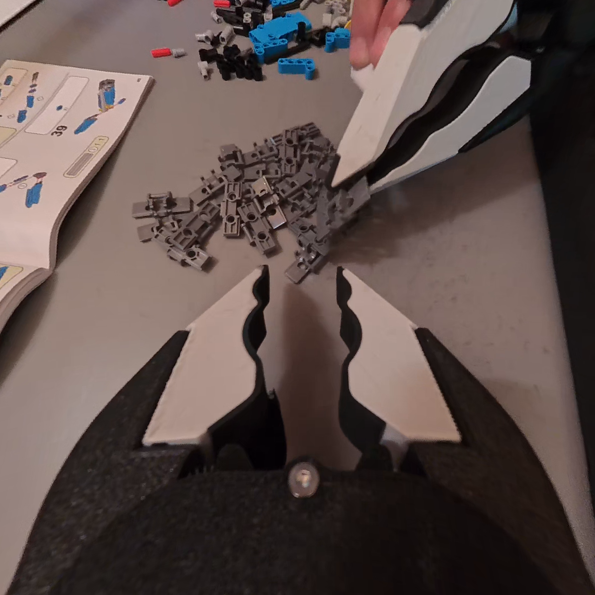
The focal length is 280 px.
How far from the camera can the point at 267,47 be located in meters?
0.249

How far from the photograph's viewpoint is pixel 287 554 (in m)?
0.043

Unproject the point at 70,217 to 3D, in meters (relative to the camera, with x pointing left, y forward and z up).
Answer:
(0.151, 0.196, 0.054)

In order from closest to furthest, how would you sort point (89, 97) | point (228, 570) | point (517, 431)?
point (228, 570), point (517, 431), point (89, 97)

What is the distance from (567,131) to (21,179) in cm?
37.9

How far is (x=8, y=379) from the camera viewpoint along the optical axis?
0.158 m

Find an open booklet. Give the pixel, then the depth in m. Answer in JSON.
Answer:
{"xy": [36, 164], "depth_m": 0.199}

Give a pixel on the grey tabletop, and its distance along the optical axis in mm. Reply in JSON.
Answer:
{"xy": [116, 324], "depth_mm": 169}

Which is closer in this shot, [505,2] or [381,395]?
[381,395]

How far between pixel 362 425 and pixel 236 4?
39.3cm

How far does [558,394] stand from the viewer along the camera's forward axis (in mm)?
151

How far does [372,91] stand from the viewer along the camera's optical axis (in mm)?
118

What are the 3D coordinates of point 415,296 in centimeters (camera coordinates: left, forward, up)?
(-7.5, 17.3, 0.1)

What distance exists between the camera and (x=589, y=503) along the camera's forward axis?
5.21 inches

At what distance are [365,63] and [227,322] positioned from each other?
13.9 centimetres

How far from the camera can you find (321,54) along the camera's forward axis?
259mm

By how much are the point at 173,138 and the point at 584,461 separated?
0.328m

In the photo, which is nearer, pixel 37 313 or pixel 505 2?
pixel 505 2

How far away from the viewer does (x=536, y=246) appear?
18.4 centimetres
